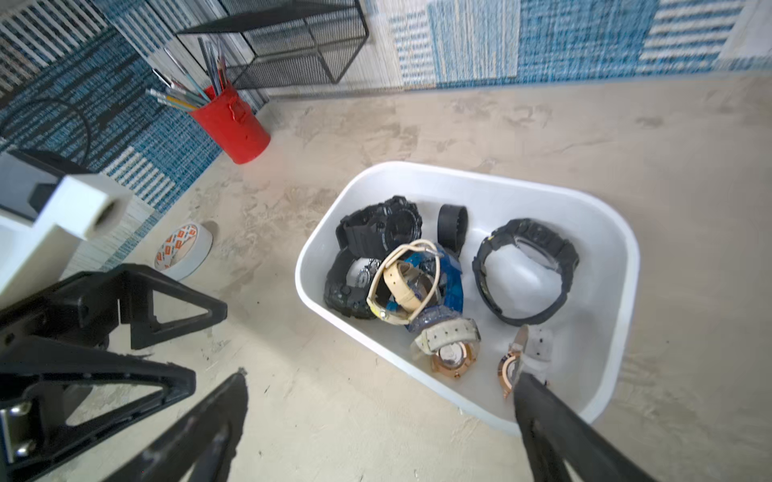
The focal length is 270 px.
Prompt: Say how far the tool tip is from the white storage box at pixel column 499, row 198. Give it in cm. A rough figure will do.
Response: Around 20 cm.

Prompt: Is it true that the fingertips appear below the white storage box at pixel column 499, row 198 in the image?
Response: Yes.

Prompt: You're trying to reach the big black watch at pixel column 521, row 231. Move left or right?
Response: Right.

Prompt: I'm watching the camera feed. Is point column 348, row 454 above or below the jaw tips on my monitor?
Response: Below.

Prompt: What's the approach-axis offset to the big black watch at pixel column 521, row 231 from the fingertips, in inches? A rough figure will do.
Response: Around 5 in.

